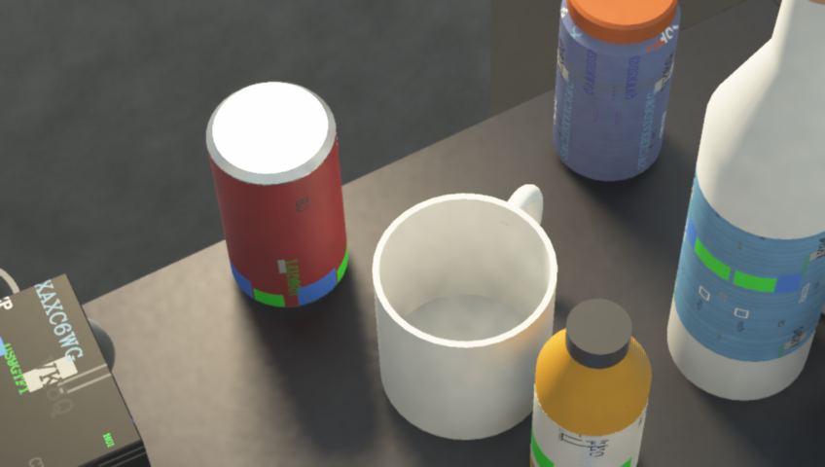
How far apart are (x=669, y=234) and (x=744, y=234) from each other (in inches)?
7.08

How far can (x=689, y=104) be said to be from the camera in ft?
3.452

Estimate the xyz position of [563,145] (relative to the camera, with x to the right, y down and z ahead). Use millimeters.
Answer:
(86, -50, 1010)

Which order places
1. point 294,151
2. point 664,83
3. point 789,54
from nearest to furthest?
1. point 789,54
2. point 294,151
3. point 664,83

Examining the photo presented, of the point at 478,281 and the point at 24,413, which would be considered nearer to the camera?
the point at 24,413

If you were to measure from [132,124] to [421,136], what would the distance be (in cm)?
32.6

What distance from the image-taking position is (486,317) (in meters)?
0.965

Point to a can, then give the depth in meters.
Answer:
[279, 193], 0.885 meters

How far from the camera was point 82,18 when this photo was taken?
1322mm

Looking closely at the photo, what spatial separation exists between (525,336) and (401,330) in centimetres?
6.1

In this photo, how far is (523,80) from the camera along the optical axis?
2.092m

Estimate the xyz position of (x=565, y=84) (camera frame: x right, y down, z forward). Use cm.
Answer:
(8.4, -8.2, 96.9)

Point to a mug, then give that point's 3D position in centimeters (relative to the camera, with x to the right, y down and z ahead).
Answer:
(464,296), at (2.9, 3.5, 97.4)

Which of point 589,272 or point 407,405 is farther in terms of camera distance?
point 589,272

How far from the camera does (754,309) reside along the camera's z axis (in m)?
0.864

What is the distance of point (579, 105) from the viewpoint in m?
0.970

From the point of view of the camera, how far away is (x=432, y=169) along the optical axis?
3.376 ft

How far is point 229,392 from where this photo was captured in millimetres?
947

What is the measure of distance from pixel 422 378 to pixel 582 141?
18.7 centimetres
